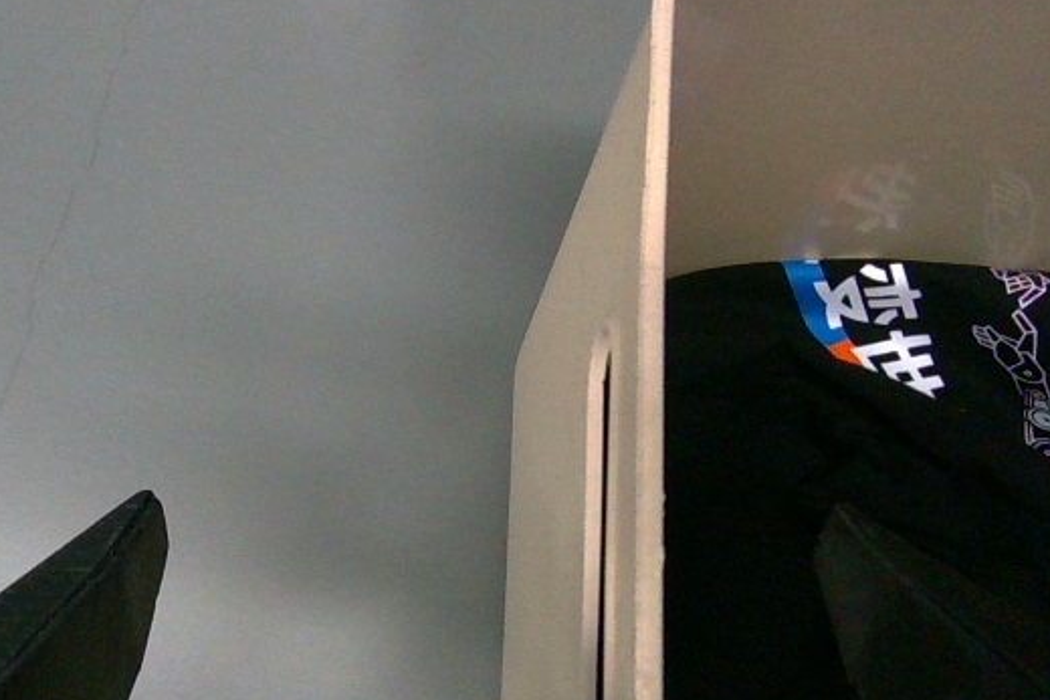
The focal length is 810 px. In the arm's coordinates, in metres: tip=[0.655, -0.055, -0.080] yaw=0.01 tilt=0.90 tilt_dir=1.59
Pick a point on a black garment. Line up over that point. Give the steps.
Black garment: at (875, 386)
Where the gripper would land: (434, 631)
Offset right in the picture: about 0.155 m
Offset up in the picture: about 0.083 m
Picture right, in the arm's axes = (cos(yaw), sin(yaw)) = (cos(0.01), sin(0.01)) = (1.000, 0.010)
Picture up, in the arm's axes = (-sin(yaw), cos(yaw)) = (-0.010, 1.000)
Move = offset right * picture right + offset up * picture up = 0.155 * (1.000, 0.010) + 0.083 * (-0.010, 1.000) = (0.154, 0.085) m
Target = tip + move = (0.655, -0.055) + (0.154, 0.085) = (0.809, 0.030) m
Length of the move = sqrt(0.154^2 + 0.085^2) = 0.176 m
Already lined up (within 0.02 m)? 0.176 >= 0.02, so no
